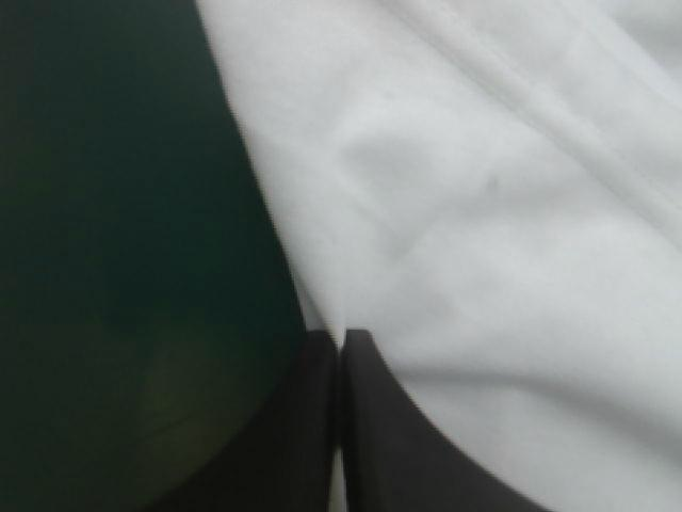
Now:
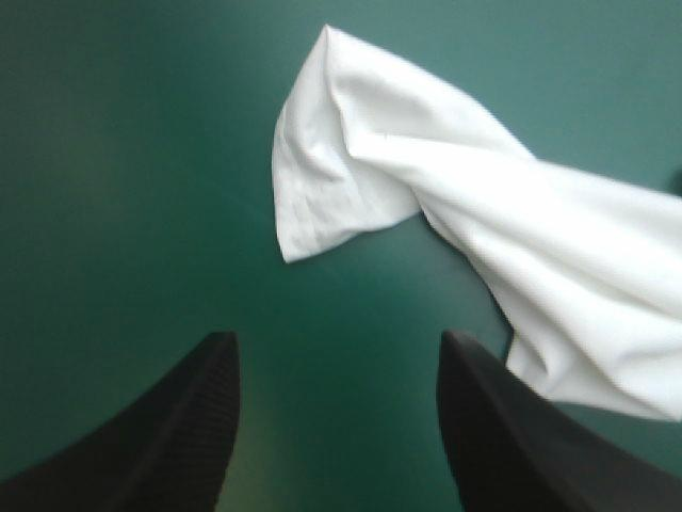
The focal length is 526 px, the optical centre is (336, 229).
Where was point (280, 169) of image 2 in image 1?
out of view
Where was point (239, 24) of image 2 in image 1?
out of view
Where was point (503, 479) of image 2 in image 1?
on the gripper
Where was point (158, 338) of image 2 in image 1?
out of view
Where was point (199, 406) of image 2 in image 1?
on the gripper
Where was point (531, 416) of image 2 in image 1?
on the gripper
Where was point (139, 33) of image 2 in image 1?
out of view
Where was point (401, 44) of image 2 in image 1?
out of view
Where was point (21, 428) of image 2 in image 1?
out of view
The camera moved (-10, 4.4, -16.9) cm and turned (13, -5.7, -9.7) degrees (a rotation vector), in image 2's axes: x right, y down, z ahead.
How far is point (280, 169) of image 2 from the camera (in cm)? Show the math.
Same point in image 1: out of view, so can't triangulate
Estimated depth ≈ 28.9 cm
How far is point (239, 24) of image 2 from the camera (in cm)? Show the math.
Same point in image 1: out of view, so can't triangulate
Estimated depth ≈ 31.3 cm
